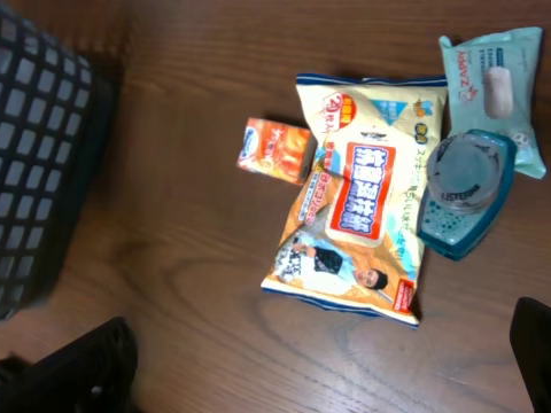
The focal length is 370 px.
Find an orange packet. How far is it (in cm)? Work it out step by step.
Location: (276, 154)
Opposite edges: (271, 176), (284, 123)
Span in the image = √((284 − 271)² + (176 − 123)²) = 55 px
Actual span ≈ 5.3 cm
Depth = focal length × actual span ÷ span in the image = 370 × 5.3 ÷ 55 = 35.7 cm
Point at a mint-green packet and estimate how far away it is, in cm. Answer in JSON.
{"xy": [490, 64], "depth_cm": 29.3}
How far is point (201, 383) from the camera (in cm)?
38.1
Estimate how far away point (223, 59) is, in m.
0.45
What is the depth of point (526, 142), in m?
0.28
